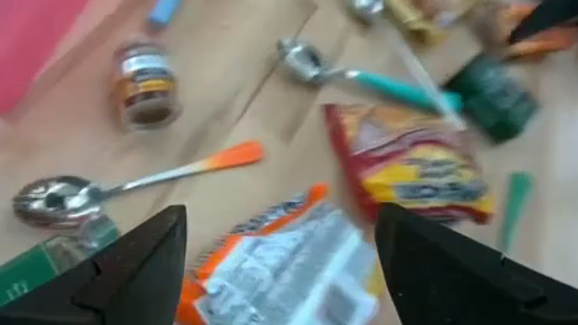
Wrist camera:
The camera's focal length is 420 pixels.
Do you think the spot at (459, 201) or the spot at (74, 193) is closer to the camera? the spot at (74, 193)
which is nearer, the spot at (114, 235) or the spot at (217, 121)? the spot at (114, 235)
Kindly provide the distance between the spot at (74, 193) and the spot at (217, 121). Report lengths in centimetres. about 12.0 centimetres
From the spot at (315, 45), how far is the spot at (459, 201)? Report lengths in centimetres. about 18.2 centimetres
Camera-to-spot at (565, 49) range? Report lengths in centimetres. about 56.8 centimetres
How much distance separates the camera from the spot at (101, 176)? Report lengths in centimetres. about 26.7 centimetres
